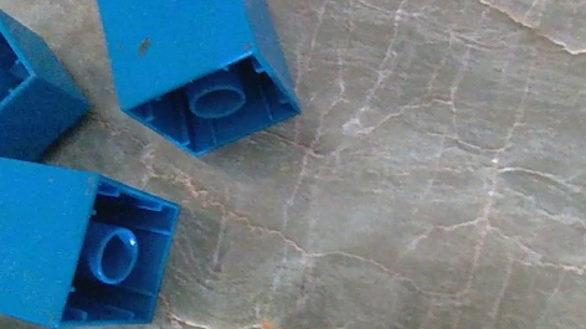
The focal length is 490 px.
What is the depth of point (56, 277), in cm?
9.6
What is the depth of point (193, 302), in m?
0.122
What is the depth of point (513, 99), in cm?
11.4
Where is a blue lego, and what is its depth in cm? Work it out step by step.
Pixel: (55, 246)
Edge pixels: (32, 320), (69, 170)
Span in pixels = sqrt((69 - 32)^2 + (320 - 170)^2) = 154 px
Real span ≈ 3.1 cm
Distance from the camera = focal length * real span / span in pixels = 490 * 3.1 / 154 = 9.9 cm
